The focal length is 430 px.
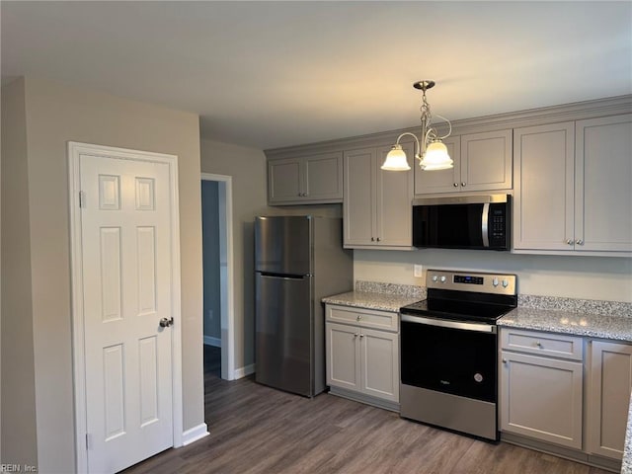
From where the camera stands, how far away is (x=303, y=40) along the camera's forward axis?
6.06 ft

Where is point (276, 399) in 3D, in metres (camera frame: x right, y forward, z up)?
(-0.36, 3.89, -1.48)

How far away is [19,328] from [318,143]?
9.26 ft

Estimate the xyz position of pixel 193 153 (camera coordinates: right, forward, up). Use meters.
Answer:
(-0.89, 3.10, 0.61)

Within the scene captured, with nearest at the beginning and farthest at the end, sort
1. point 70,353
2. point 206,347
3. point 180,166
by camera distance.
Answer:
point 70,353 < point 180,166 < point 206,347

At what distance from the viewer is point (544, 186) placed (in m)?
3.04

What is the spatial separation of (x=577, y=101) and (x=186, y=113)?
265cm

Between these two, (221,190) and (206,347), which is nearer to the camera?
(221,190)

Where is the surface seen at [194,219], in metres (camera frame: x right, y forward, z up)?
(-0.89, 3.11, 0.13)

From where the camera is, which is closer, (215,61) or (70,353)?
(215,61)

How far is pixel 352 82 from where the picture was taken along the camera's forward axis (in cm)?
240

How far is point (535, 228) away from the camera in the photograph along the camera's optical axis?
308cm

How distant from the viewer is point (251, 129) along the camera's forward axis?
358 centimetres

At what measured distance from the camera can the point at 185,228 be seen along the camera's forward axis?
10.0 ft

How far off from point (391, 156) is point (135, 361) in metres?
2.07

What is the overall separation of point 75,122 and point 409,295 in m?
3.02

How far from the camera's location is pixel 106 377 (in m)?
2.63

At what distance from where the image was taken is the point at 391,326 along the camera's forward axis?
11.5 feet

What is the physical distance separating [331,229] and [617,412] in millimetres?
2512

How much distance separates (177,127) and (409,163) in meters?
1.90

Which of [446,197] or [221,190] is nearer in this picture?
[446,197]

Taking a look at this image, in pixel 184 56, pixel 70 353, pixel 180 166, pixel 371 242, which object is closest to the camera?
pixel 184 56

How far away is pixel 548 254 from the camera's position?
3.06m
